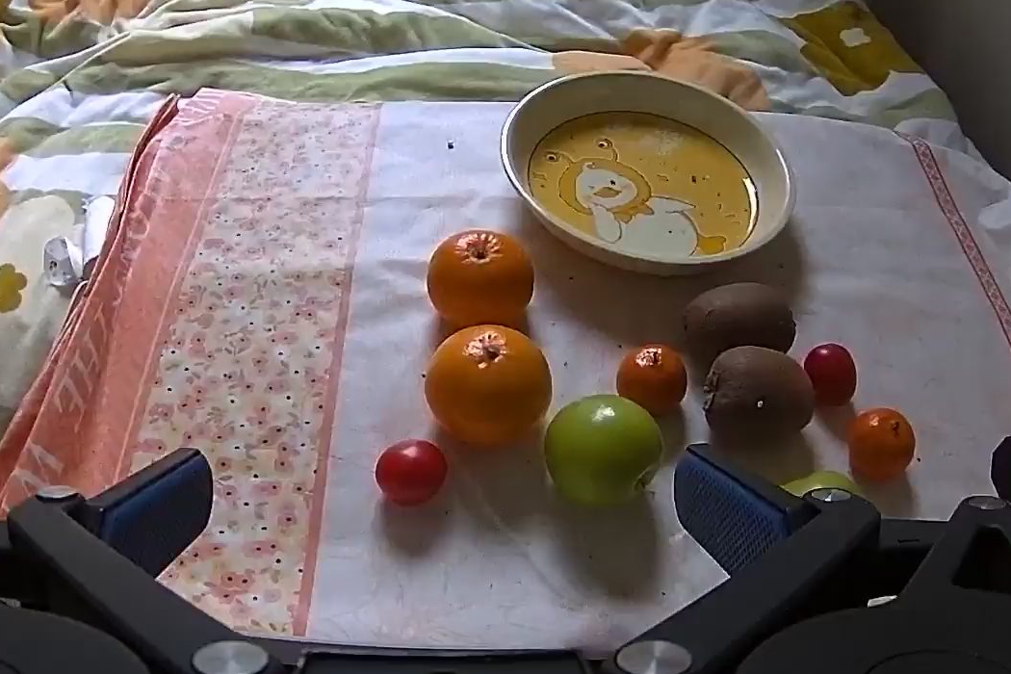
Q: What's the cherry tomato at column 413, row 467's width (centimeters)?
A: Just about 3 cm.
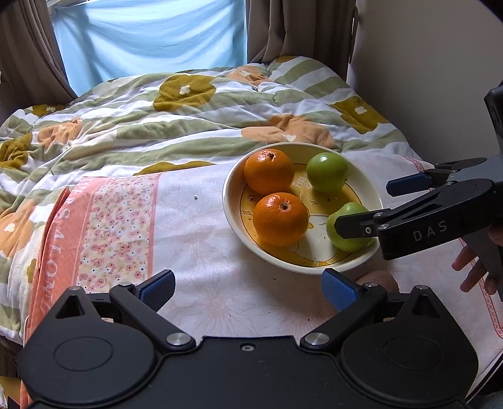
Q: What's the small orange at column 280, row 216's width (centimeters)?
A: Just about 6 cm.
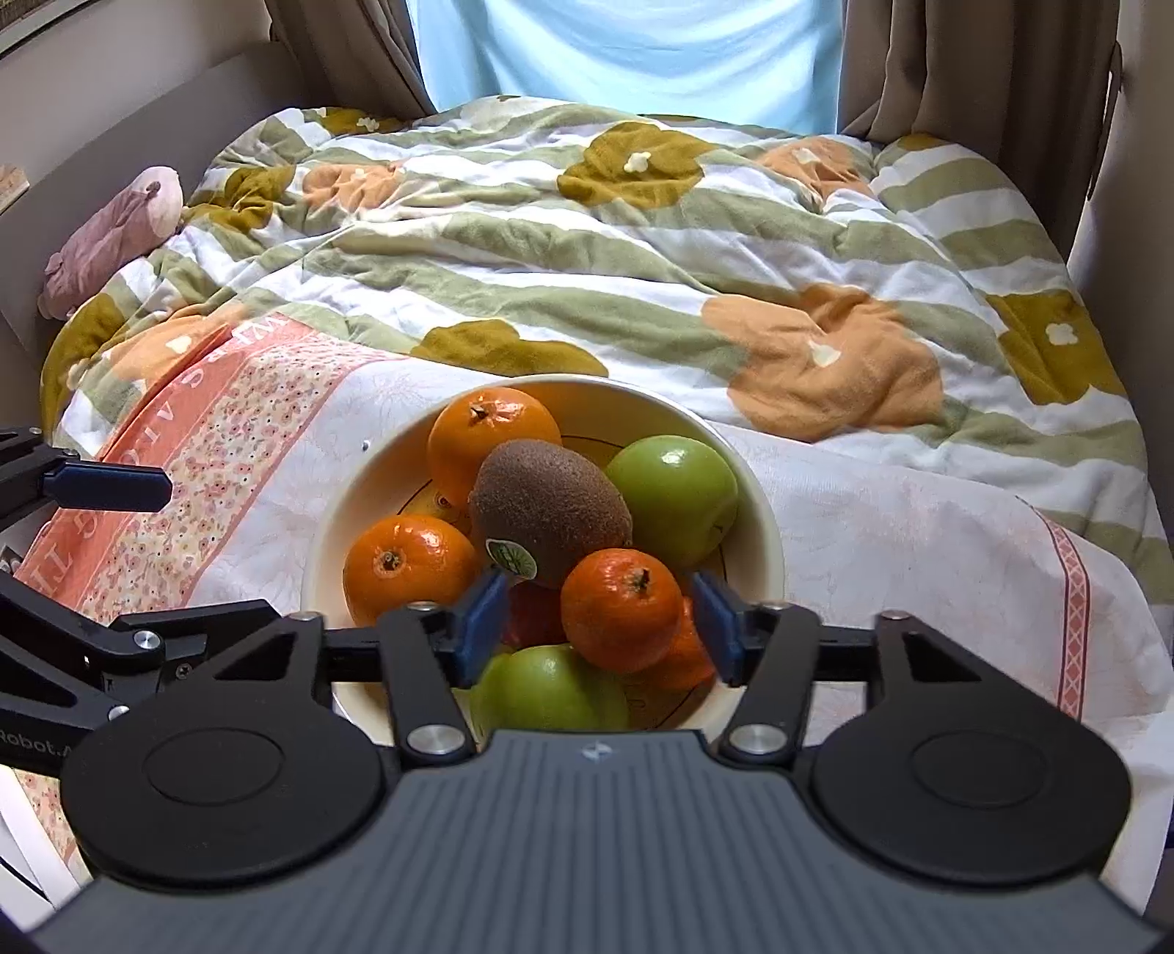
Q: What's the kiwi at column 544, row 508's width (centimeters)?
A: Just about 6 cm.
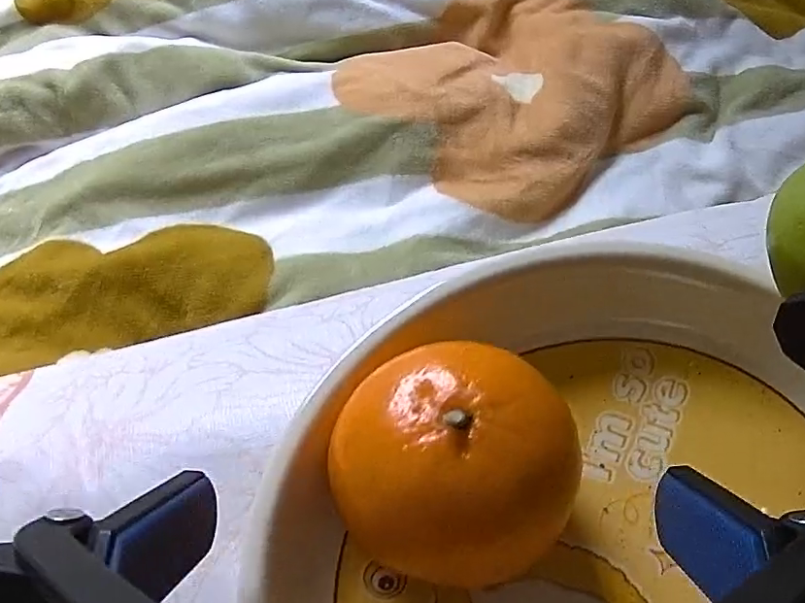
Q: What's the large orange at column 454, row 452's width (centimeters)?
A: Just about 6 cm.
